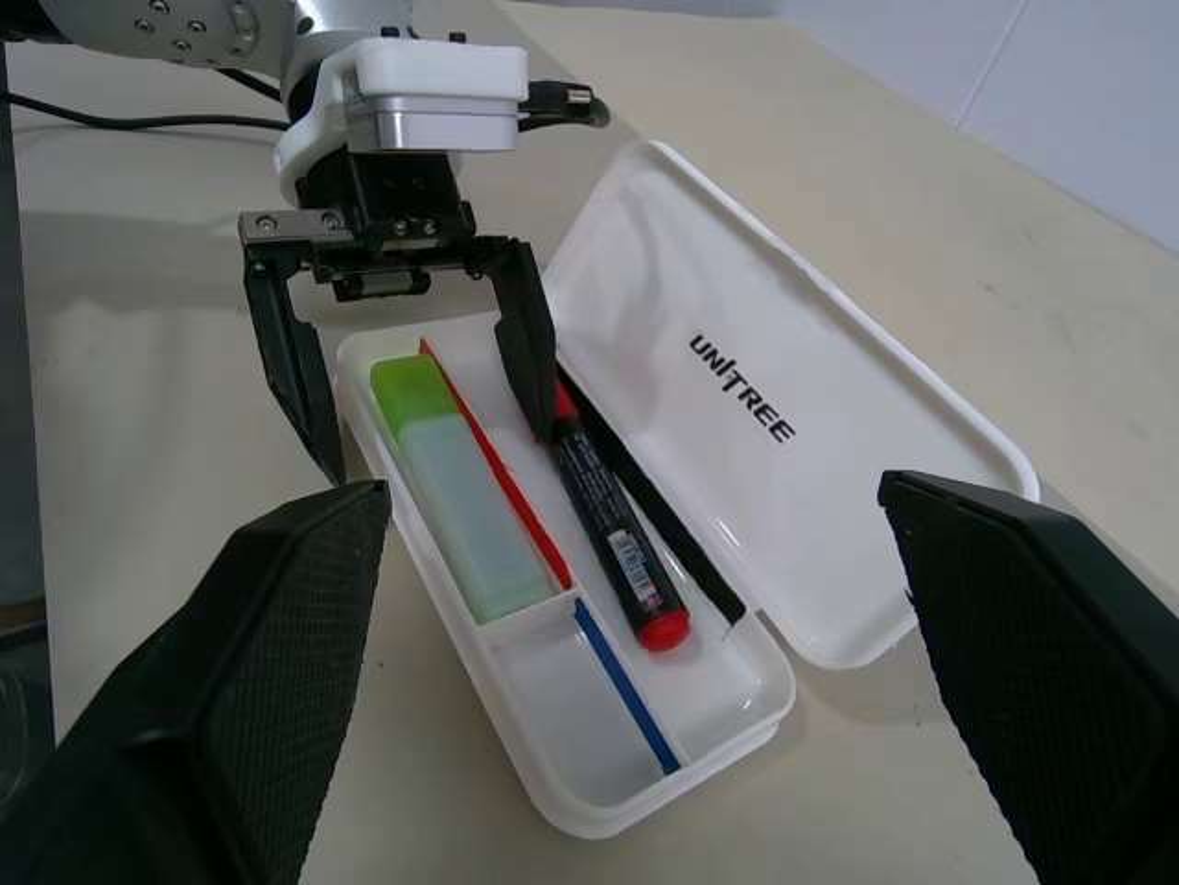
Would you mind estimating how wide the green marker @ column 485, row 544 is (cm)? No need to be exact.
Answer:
Somewhere near 3 centimetres.
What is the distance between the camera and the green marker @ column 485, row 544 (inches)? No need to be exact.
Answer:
9 inches or so.
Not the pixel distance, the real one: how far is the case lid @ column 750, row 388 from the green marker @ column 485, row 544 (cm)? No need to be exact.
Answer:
approx 11 centimetres
